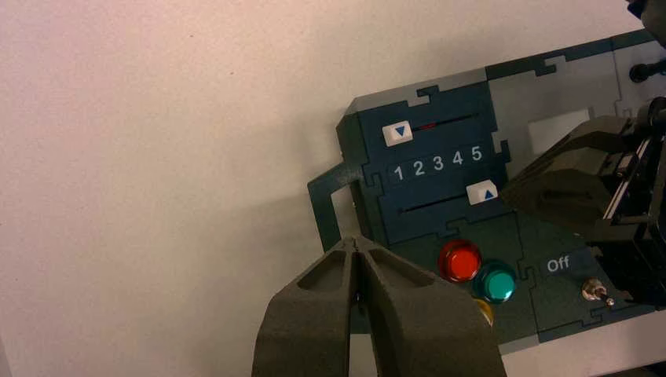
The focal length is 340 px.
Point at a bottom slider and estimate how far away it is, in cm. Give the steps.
Position in the image: (481, 194)
Endpoints: (468, 196), (495, 187)
Apparent size = √((495 - 468)² + (196 - 187)²) = 28 px
True size ≈ 2.0 cm
Depth = focal length × true size / apparent size = 340 × 2.0 / 28 = 24.3 cm
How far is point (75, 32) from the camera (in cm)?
31.2
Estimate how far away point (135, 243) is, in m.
0.328
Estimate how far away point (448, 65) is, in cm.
33.5
